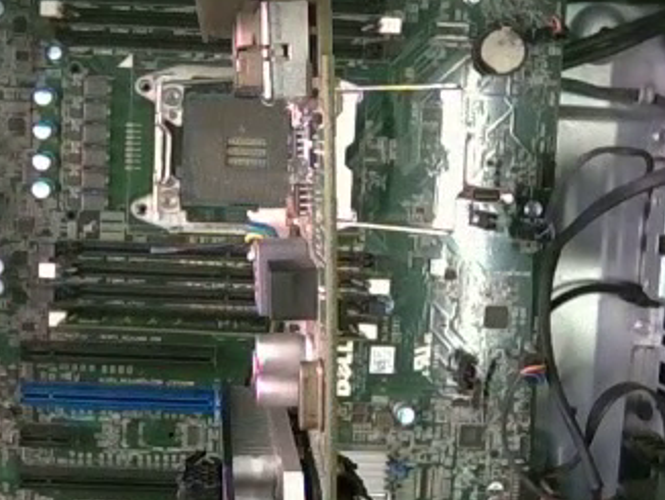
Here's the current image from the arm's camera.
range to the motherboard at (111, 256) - 36 cm
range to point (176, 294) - 36 cm
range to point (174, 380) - 37 cm
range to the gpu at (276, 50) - 12 cm
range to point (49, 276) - 34 cm
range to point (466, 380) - 38 cm
